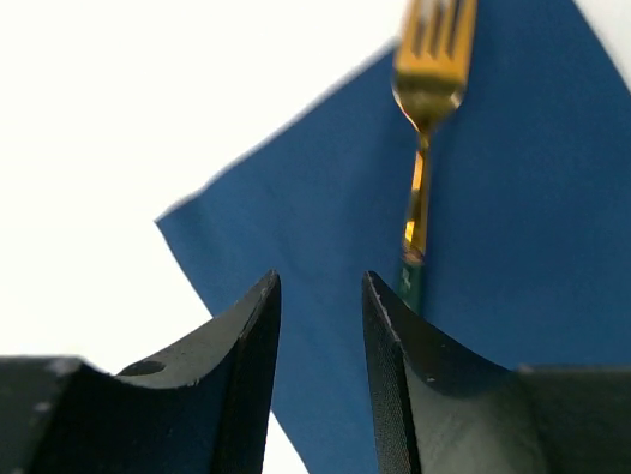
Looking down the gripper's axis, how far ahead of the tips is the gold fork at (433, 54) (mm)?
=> Approximately 74 millimetres.
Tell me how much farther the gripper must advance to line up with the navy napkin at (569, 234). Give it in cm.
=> Roughly 2.7 centimetres ahead of the tips.
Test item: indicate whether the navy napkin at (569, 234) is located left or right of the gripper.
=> From what I can see, right.
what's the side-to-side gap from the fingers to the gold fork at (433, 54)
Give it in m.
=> Just about 0.041 metres right.
